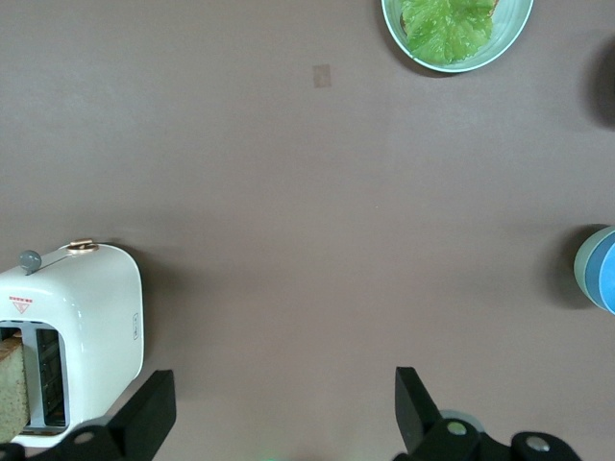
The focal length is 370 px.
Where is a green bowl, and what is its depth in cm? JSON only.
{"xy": [581, 267], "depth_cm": 54.4}
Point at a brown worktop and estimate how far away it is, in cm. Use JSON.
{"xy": [288, 192], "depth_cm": 55.0}
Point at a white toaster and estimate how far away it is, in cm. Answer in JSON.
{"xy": [82, 336], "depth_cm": 43.3}
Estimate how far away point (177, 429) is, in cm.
63.8
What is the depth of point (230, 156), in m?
0.54
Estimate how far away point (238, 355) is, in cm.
60.8
